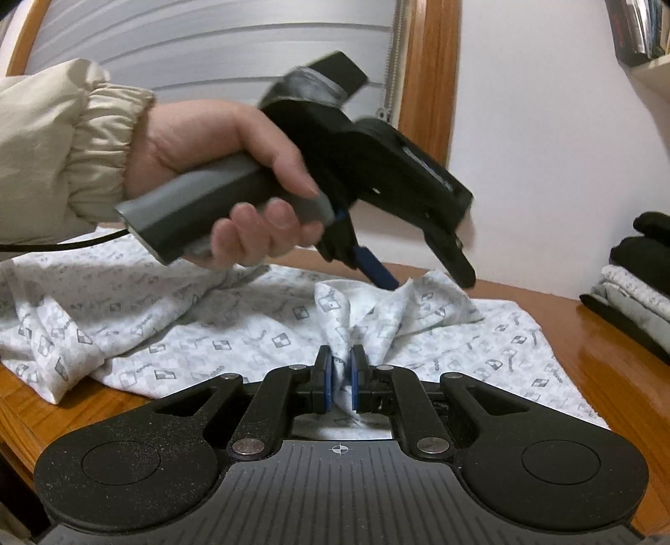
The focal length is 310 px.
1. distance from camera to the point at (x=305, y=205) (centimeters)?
About 17.9 cm from the camera.
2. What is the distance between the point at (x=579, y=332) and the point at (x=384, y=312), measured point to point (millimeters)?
Looks like 269 mm.
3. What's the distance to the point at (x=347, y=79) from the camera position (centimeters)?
Around 18.8 cm.
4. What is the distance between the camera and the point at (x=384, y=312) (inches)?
Roughly 7.0 in.
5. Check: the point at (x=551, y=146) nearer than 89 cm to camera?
Yes
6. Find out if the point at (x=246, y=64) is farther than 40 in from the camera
No
